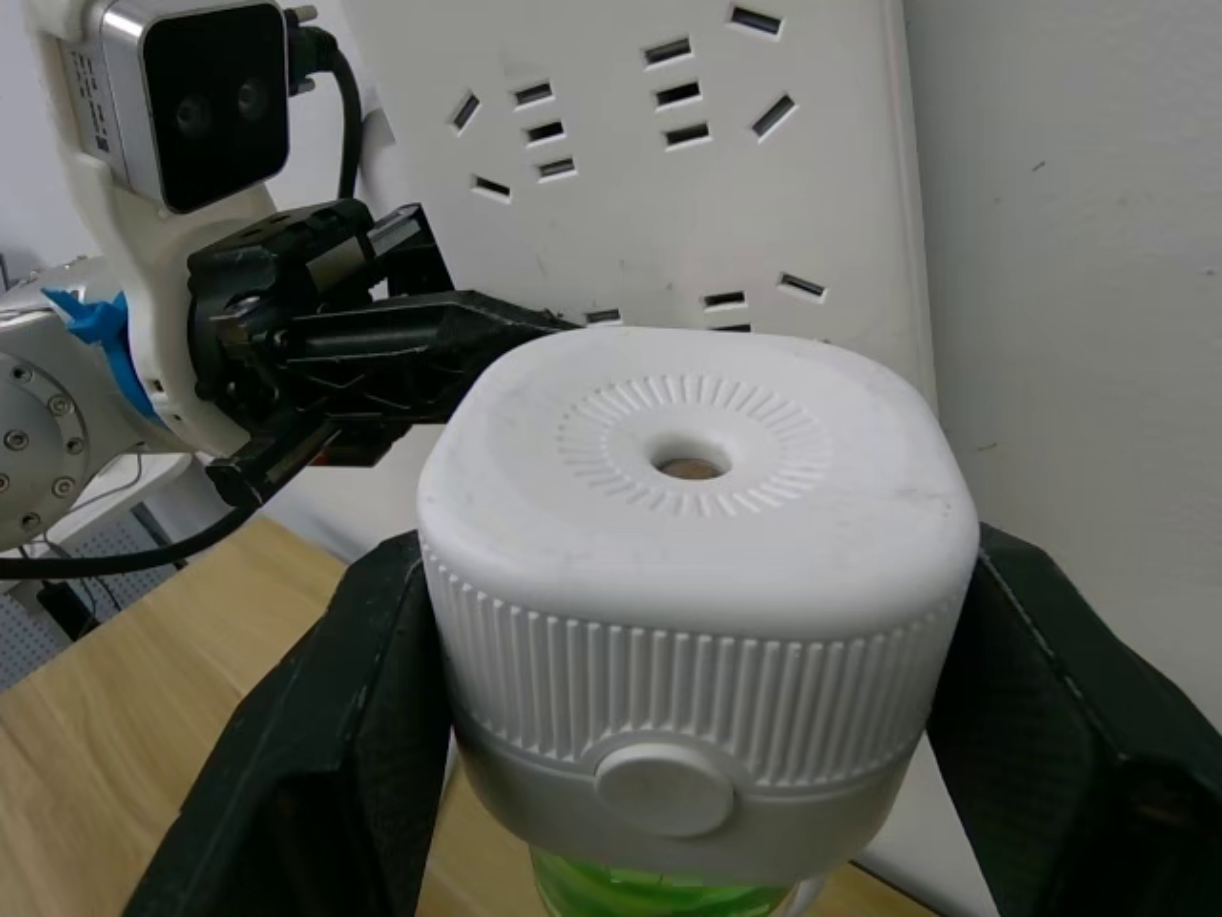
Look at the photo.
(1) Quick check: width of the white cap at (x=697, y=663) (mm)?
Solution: 50 millimeters
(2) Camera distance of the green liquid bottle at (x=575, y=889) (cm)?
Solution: 9.2 centimeters
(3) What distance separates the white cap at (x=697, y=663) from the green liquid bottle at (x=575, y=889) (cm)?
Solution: 4.8 centimeters
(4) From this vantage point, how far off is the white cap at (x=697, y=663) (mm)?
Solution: 63 millimeters
